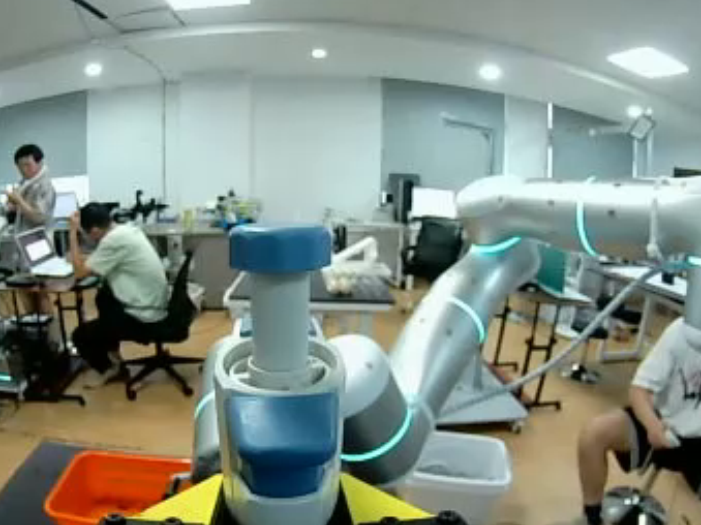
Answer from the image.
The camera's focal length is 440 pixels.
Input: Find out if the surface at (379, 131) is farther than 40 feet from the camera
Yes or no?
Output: no
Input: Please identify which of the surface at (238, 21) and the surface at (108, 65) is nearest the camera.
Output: It looks like the surface at (238, 21) is nearer.
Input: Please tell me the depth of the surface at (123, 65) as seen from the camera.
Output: Maybe 12.7 feet.
